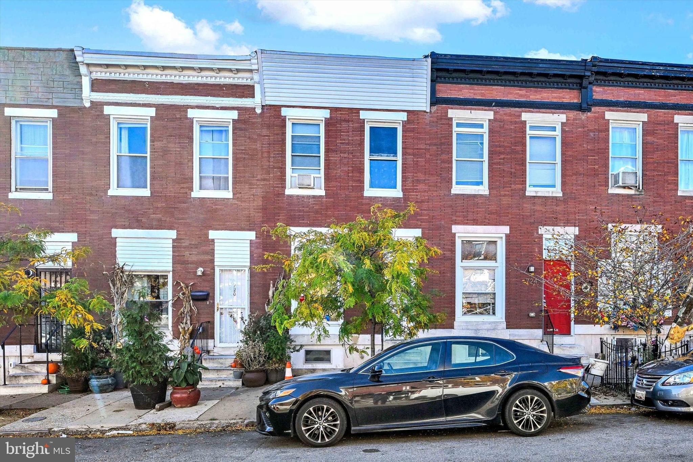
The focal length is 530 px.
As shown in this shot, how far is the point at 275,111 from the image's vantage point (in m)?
13.8

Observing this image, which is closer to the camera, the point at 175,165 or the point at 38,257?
the point at 38,257

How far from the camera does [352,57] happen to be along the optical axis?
544 inches

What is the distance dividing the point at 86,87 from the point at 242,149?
4220 mm

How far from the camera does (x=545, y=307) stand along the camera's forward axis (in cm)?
1405

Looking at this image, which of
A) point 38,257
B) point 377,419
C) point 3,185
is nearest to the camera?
point 377,419

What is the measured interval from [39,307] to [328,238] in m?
5.41

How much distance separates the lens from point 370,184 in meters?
14.1

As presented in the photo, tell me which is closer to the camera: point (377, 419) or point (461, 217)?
point (377, 419)

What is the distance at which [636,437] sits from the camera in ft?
25.5

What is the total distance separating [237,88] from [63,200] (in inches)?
206

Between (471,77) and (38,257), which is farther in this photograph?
(471,77)

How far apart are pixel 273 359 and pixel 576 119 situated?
10.3 metres

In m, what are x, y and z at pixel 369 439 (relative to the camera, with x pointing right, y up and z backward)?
(0.35, -3.12, -7.88)

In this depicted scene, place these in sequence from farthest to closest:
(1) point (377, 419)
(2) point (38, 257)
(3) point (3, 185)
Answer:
(3) point (3, 185)
(2) point (38, 257)
(1) point (377, 419)

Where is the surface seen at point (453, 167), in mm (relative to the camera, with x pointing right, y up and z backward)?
(2874, 1713, -14156)

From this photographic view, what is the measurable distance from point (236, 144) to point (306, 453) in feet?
28.6

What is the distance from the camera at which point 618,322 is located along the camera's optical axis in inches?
423

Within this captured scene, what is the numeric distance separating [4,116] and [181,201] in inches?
192

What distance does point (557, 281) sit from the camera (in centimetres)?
1388

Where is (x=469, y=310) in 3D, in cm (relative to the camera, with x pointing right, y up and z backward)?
(329, -213, -1405)

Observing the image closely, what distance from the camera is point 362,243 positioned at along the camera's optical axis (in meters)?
9.39

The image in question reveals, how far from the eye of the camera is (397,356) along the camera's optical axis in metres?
7.94
